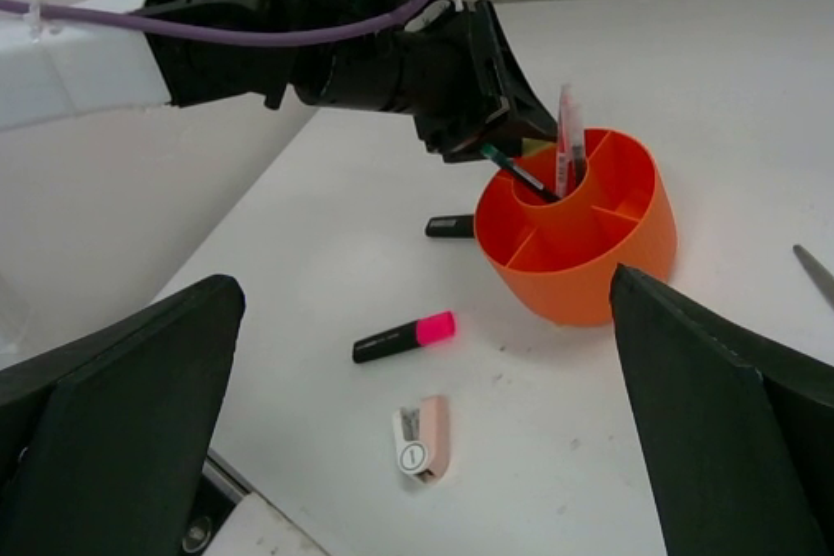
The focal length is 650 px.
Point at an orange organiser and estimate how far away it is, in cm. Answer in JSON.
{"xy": [555, 254], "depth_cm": 49.9}
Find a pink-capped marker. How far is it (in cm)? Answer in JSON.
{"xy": [428, 331], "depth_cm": 58.3}
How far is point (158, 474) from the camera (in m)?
0.107
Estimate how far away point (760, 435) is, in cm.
7.9
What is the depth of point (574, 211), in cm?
47.1
